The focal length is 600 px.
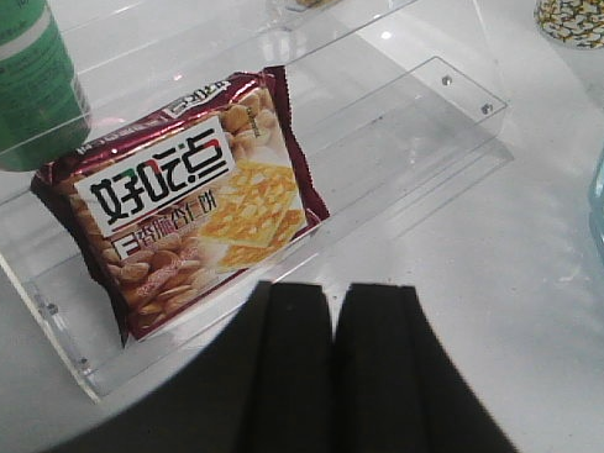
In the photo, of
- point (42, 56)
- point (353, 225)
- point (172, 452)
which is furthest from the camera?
point (353, 225)

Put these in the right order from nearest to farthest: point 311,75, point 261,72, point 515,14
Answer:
point 261,72 → point 311,75 → point 515,14

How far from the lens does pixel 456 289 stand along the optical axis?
391mm

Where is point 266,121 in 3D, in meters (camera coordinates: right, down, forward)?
(-0.020, -0.059, 0.340)

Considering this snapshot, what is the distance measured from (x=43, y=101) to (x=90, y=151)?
34 millimetres

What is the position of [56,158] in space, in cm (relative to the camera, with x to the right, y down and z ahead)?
(-12.7, -3.6, 32.2)

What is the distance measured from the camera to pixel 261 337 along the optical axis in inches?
3.78

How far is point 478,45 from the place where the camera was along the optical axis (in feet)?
1.77

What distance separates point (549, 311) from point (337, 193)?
16.4cm

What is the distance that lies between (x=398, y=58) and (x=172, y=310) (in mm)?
308

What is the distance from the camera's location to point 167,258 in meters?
0.34

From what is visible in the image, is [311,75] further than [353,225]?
Yes

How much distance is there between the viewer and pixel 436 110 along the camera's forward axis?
490mm

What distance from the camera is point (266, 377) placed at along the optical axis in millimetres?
87

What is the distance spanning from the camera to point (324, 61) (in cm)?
53.3

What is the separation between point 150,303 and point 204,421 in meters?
0.28

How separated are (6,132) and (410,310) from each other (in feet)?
0.88

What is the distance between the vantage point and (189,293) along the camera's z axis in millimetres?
362

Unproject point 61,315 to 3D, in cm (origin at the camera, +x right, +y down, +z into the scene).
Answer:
(-14.9, 5.5, 39.2)

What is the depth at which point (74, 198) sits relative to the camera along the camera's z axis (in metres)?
0.30

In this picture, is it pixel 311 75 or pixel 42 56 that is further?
pixel 311 75

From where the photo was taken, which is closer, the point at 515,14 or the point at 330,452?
the point at 330,452

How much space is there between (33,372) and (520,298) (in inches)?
11.79
